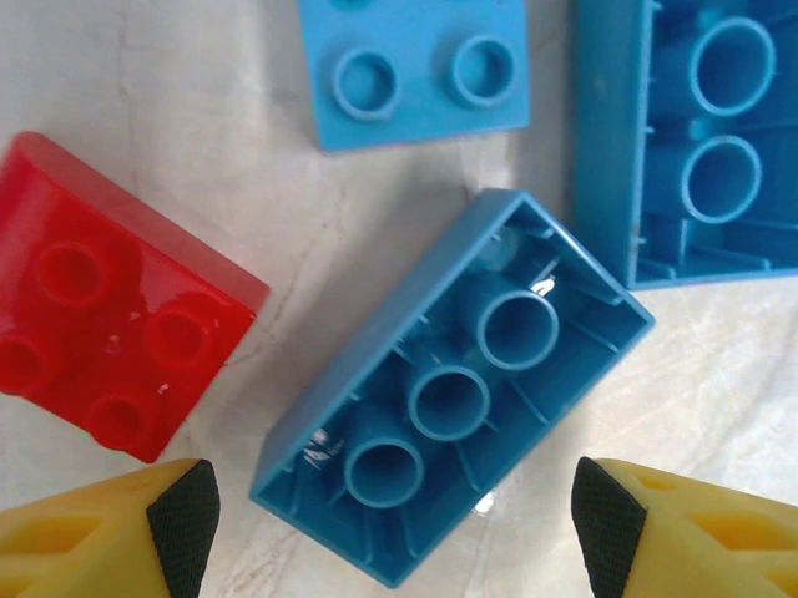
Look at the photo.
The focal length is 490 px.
To wedge a folded napkin into the gap between the upturned blue brick @ 455,394 and the red brick @ 112,349, which side of the red brick @ 112,349 should it go against, from the camera's view: right or left?
Right
Counting the red brick @ 112,349 and the upturned blue brick @ 455,394, how many lie further left in the image than the upturned blue brick @ 455,394: none or one?
One
Suppose the gripper picks items starting from the bottom of the frame and working up. Which of the red brick @ 112,349 or the light blue brick @ 412,62 does it pick first?
The red brick
